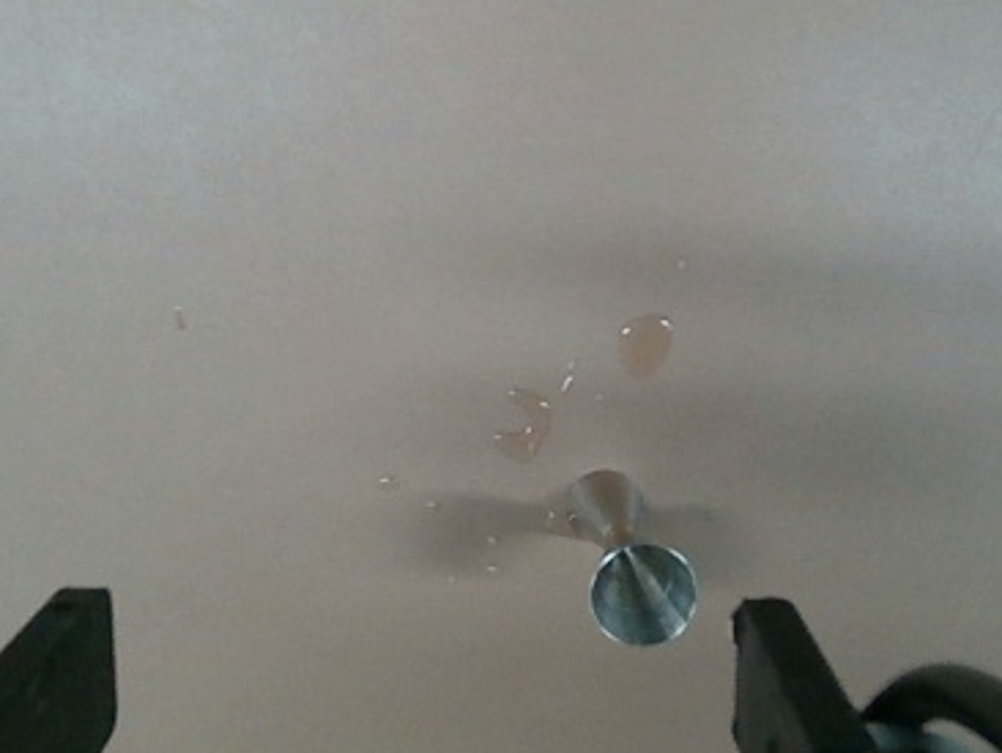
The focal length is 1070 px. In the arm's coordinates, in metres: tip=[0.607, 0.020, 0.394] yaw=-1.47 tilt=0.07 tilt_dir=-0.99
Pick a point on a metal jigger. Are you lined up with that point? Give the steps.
Metal jigger: at (644, 587)
Going straight down, the gripper lands at: (428, 326)
Error right in the image ≈ 0.095 m
Error up in the image ≈ -0.108 m
Image right, in the arm's axes = (cos(yaw), sin(yaw)) = (cos(-1.47), sin(-1.47)) = (0.101, -0.995)
Image up, in the arm's axes = (-sin(yaw), cos(yaw)) = (0.995, 0.101)
Move = error right × image right + error up × image up = 0.095 × (0.101, -0.995) + (-0.108) × (0.995, 0.101) = (-0.098, -0.105) m
Goal = tip + move = (0.607, 0.020) + (-0.098, -0.105) = (0.509, -0.085) m
Distance to move = √((-0.098)² + (-0.105)²) = 0.144 m
Lined up (within 0.02 m)? 0.144 ≥ 0.02, so no
